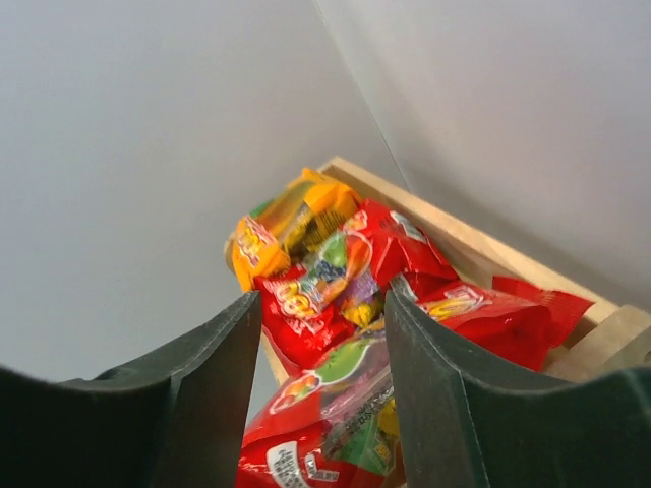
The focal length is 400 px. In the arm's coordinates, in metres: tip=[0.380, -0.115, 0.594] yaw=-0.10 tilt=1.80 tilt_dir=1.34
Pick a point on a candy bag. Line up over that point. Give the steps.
Candy bag: at (288, 228)
Spot straight below the gripper: (380, 376)
Error right in the image ≈ -0.089 m
Error up in the image ≈ 0.231 m
Image right, in the arm's axes = (cos(yaw), sin(yaw)) = (cos(-0.10), sin(-0.10)) = (0.995, -0.100)
Image up, in the arm's axes = (-sin(yaw), cos(yaw)) = (0.100, 0.995)
Move = error right · image right + error up · image up = -0.089 · (0.995, -0.100) + 0.231 · (0.100, 0.995) = (-0.065, 0.239) m
Goal = tip + move = (0.380, -0.115) + (-0.065, 0.239) = (0.315, 0.124) m
Length of the move = √((-0.065)² + 0.239²) = 0.248 m
Lined up to begin with (within 0.02 m)? 0.248 ≥ 0.02, so no
